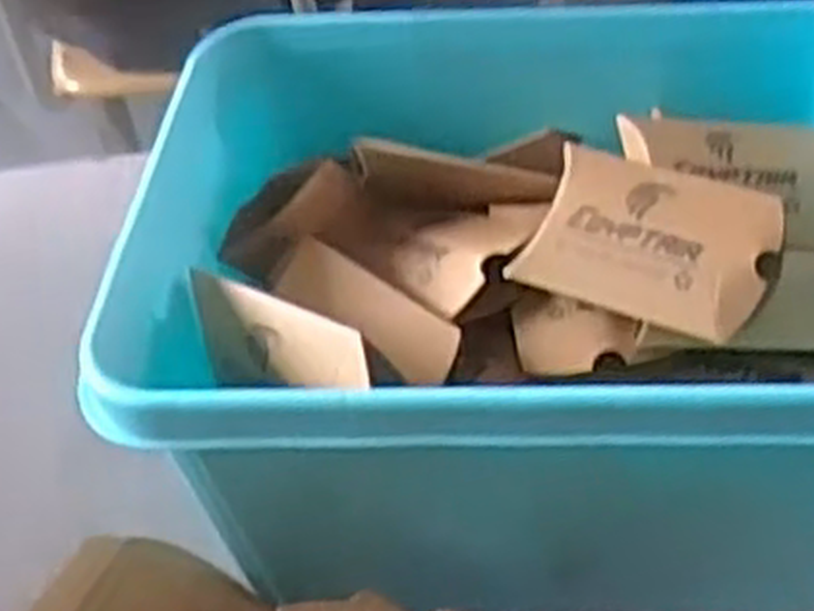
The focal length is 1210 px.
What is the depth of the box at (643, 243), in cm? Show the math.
Edges: (544, 218), (768, 289)
Real size ~ 8.1 cm
Size in the image = sqrt((768 - 544)**2 + (289 - 218)**2) = 235 px
Distance from the camera = focal length * real size / size in the image = 1210 * 8.1 / 235 = 41.7 cm
